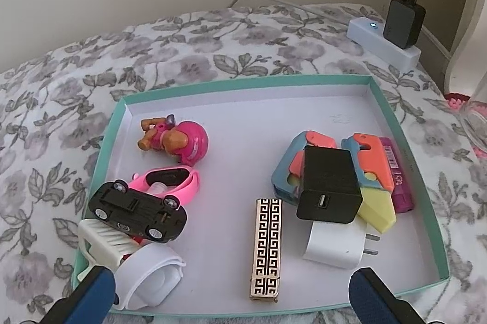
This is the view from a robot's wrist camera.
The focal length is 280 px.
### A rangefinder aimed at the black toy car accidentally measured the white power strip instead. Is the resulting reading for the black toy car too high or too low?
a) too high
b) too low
a

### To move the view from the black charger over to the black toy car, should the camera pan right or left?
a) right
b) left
b

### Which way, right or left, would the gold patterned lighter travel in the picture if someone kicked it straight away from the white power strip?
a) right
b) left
b

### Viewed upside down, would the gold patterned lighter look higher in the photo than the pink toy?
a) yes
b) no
a

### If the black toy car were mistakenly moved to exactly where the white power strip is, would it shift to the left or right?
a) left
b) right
b

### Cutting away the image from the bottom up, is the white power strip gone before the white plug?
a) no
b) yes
a

